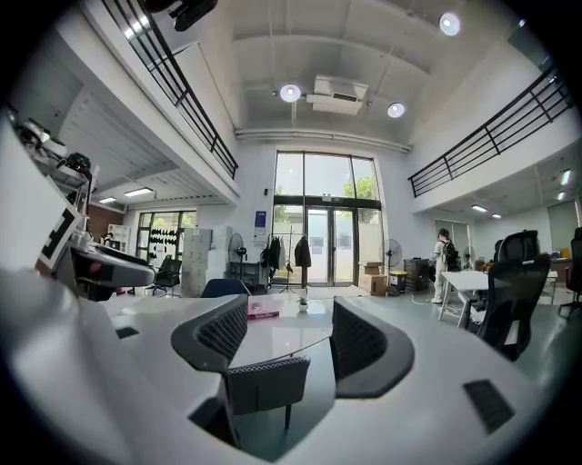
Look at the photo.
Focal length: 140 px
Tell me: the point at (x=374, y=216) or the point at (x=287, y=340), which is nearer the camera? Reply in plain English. When the point at (x=374, y=216) and the point at (x=287, y=340) are compared by distance to the camera, the closer is the point at (x=287, y=340).
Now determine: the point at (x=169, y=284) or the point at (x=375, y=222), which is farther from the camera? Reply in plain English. Of the pair the point at (x=169, y=284) and the point at (x=375, y=222), the one farther out is the point at (x=375, y=222).
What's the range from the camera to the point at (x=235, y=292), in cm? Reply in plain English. The distance from the camera to the point at (x=235, y=292) is 106 cm.
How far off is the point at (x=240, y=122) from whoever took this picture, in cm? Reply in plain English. Seen from the camera, the point at (x=240, y=122) lies at a depth of 365 cm.
